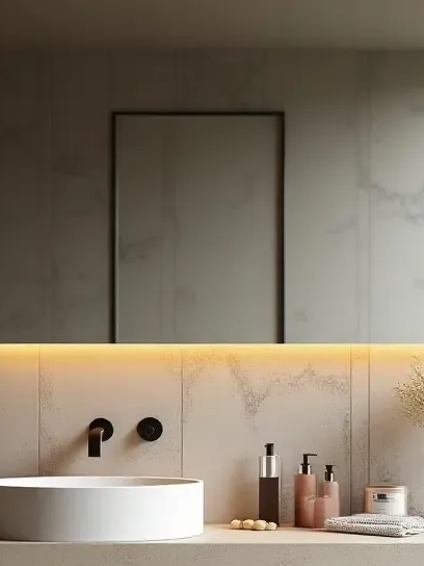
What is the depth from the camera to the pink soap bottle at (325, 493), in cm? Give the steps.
Edges: (327, 464), (324, 527)
Real size parallel to the image plane ≈ 16.2 cm
Apparent size = √((327 − 324)² + (527 − 464)²) = 63 px
Focal length ≈ 1200 px
Distance from the camera = focal length × real size / apparent size = 1200 × 16.2 / 63 = 308.6 cm
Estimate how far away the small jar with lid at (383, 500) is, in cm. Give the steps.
Edges: (363, 500), (407, 500)
Real size parallel to the image plane ≈ 11.2 cm
Apparent size = 407 − 363 = 44 px
Distance from the camera = focal length × real size / apparent size = 1200 × 11.2 / 44 = 305.5 cm
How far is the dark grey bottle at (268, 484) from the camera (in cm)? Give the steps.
Edges: (269, 443), (268, 523)
Real size parallel to the image plane ≈ 20.9 cm
Apparent size = √((269 − 268)² + (523 − 443)²) = 80 px
Distance from the camera = focal length × real size / apparent size = 1200 × 20.9 / 80 = 313.5 cm
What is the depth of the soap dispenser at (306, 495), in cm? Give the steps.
Edges: (305, 453), (305, 528)
Real size parallel to the image plane ≈ 19.3 cm
Apparent size = 528 − 453 = 75 px
Distance from the camera = focal length × real size / apparent size = 1200 × 19.3 / 75 = 308.8 cm
